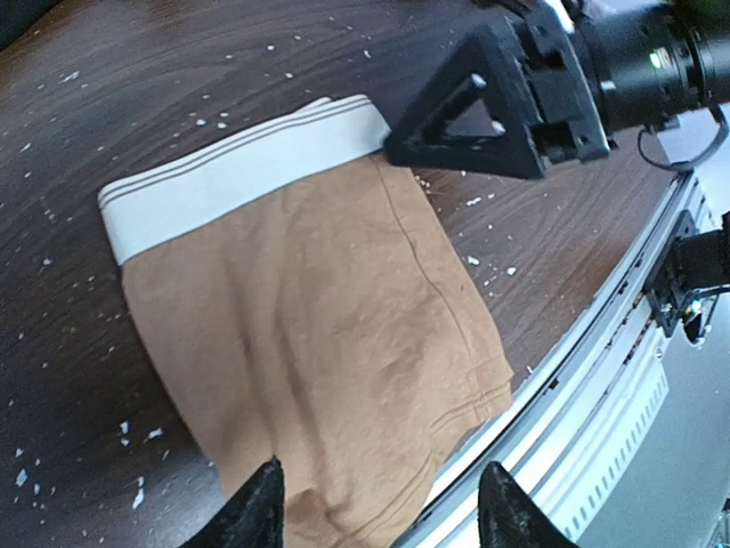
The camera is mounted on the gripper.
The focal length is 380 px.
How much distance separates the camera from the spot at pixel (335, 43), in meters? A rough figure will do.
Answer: Approximately 0.22 meters.
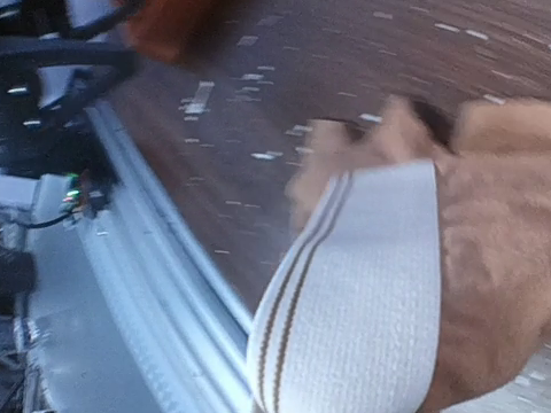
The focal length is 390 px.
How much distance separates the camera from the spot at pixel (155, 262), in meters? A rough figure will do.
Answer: Approximately 0.36 meters.
